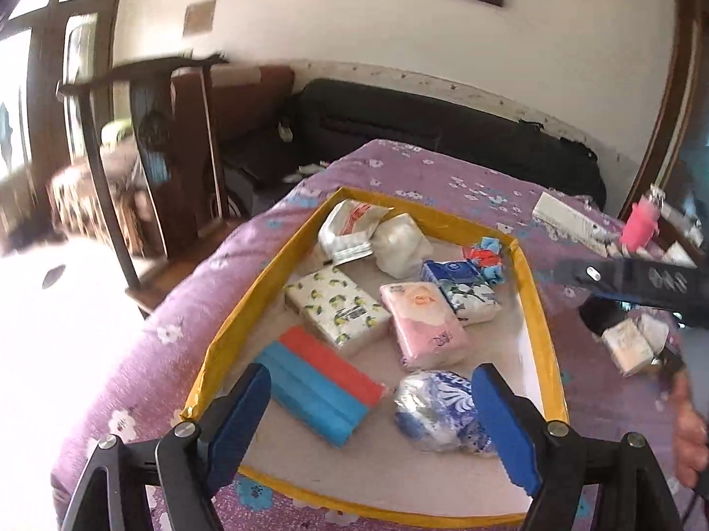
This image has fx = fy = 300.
Operator: Scanning the image like a line of Arabic text, which would you come to first, the red-and-blue sponge seen at [320, 391] or the blue tissue pack seen at [464, 284]?
Robot: The blue tissue pack
Operator: If the blue-and-white wrapped pack seen at [436, 411] were nudged slightly to the left from the camera's view, would the blue-and-white wrapped pack seen at [436, 411] and the red-and-blue sponge seen at [320, 391] end up further apart or closer together?
Robot: Closer together
Operator: Suppose the blue-and-white wrapped pack seen at [436, 411] were placed in the blue tissue pack seen at [464, 284]'s spot. Would it appear larger in the camera image than it does now?
Robot: No
Operator: Suppose another picture is butted against this photo's right edge. Is the blue tissue pack seen at [464, 284] nearer that shared border than the opposite edge?
Robot: Yes
Operator: After spinning the image half a turn, is the yellow-rimmed tray seen at [533, 298] on the right-hand side?
Robot: No
